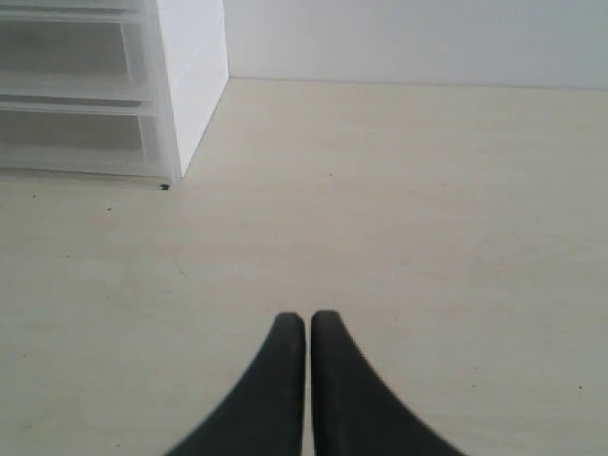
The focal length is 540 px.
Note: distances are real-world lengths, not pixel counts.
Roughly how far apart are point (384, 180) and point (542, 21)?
0.959 feet

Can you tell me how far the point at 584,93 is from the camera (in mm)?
638

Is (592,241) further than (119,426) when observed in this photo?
Yes

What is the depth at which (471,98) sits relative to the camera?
2.062 feet

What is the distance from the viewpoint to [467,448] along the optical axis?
0.935 ft

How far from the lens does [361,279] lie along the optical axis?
38.4 centimetres

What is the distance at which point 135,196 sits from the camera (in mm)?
466

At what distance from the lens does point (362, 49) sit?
63.4cm

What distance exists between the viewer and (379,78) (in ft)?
2.147

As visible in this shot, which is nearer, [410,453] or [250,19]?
[410,453]

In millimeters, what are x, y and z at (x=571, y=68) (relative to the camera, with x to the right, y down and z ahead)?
(313, -187, 628)

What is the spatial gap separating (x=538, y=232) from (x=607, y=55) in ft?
1.049

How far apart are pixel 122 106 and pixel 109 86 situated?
1.8cm

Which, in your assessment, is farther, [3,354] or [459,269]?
[459,269]

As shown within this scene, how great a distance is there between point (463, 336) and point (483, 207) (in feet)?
0.489

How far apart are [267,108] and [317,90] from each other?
0.075 m

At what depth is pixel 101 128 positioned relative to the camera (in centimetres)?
46.2

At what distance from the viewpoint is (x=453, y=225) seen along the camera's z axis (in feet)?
1.423

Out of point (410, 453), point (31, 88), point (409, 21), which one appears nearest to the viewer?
point (410, 453)

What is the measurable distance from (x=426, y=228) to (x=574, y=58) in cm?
34.7

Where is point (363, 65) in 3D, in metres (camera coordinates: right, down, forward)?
(0.072, -0.196, 0.646)

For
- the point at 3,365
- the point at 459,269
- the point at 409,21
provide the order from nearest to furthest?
the point at 3,365
the point at 459,269
the point at 409,21

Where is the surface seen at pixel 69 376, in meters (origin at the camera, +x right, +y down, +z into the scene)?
(-0.134, 0.085, 0.320)
